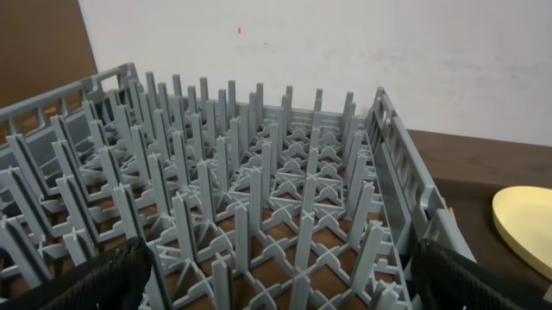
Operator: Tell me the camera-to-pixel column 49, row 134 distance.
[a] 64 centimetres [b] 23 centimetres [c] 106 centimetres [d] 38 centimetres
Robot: [d]
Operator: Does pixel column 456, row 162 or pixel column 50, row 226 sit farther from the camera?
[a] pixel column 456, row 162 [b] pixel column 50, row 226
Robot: [a]
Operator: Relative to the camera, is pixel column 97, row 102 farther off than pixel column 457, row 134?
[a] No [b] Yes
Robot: [a]
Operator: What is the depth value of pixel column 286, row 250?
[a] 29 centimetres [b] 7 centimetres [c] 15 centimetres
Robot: [a]
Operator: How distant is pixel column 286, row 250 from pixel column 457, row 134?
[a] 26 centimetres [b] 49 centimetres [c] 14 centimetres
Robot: [b]
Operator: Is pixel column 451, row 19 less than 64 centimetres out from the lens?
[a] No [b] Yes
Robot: [b]
